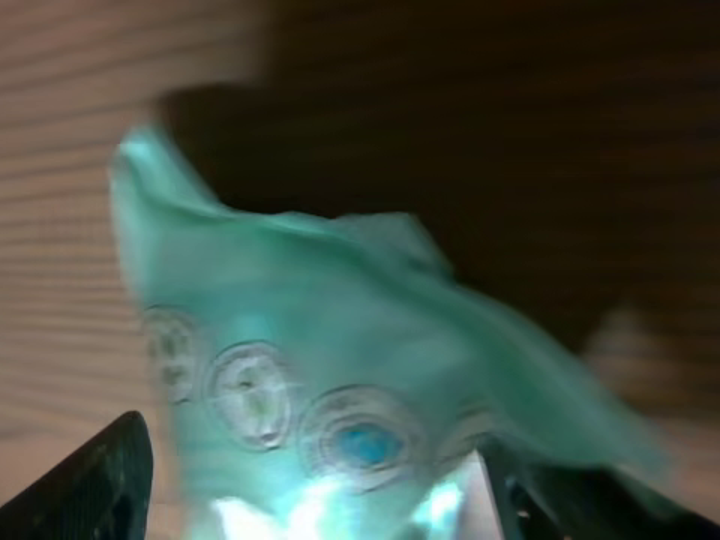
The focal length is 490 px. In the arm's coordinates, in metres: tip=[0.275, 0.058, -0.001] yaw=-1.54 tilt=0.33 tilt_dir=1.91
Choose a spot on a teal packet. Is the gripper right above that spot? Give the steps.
Teal packet: pixel (327, 360)
Spot straight below the gripper: (306, 446)
Gap right in the image ~ 0.004 m
Gap up in the image ~ 0.024 m
Image right, in the arm's axes = (cos(yaw), sin(yaw)) = (cos(-1.54), sin(-1.54)) = (0.031, -1.000)
Image up, in the arm's axes = (-sin(yaw), cos(yaw)) = (1.000, 0.031)
Move = gap right * image right + gap up * image up = 0.004 * (0.031, -1.000) + 0.024 * (1.000, 0.031) = (0.024, -0.003) m
Target = tip + move = (0.275, 0.058) + (0.024, -0.003) = (0.299, 0.055) m
Distance to move = sqrt(0.024**2 + (-0.003)**2) = 0.024 m
Lined up (within 0.02 m)? 0.024 >= 0.02, so no
